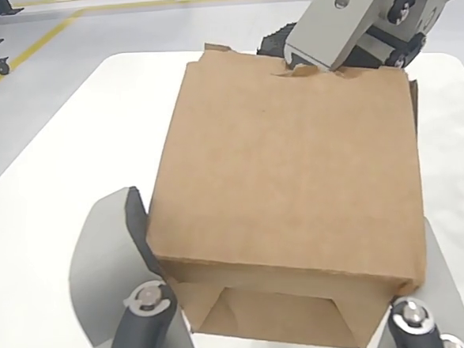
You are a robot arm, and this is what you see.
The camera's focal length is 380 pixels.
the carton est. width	3 in
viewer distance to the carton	5 in
